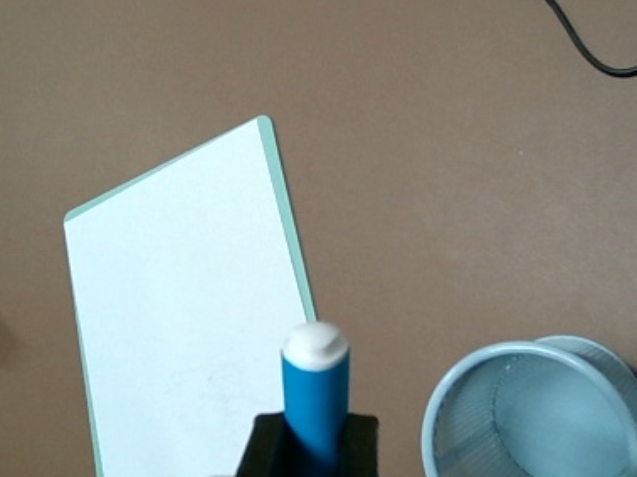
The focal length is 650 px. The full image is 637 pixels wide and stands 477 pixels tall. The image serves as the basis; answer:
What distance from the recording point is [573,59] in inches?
14.06

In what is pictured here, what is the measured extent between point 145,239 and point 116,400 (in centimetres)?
12.6

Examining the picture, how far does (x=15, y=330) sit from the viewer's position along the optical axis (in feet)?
1.936

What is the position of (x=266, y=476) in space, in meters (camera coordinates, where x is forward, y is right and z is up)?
(0.133, -0.010, -0.048)

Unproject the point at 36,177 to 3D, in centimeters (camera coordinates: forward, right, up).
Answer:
(59.9, -25.3, 5.5)

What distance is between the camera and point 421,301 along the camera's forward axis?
1.287ft

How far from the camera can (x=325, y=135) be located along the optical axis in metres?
0.440

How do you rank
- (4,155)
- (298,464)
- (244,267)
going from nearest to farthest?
(298,464)
(244,267)
(4,155)

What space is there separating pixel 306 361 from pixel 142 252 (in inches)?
15.55

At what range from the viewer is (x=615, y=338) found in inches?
13.03

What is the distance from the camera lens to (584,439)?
329 millimetres

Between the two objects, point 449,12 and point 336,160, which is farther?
point 336,160

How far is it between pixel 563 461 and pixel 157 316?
305 millimetres

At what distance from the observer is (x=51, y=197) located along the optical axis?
0.585 metres

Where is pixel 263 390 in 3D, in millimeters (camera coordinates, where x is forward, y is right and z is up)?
(443, -37, -102)

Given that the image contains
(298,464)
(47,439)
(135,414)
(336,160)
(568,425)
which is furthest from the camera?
(47,439)

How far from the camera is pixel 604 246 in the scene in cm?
33.8

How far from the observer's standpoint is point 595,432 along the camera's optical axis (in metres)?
0.326

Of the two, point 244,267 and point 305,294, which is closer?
point 305,294

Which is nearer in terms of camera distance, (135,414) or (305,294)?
(305,294)

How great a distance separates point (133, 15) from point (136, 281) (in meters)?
0.225

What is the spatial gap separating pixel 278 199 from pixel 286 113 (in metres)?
0.061

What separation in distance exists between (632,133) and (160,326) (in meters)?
0.350
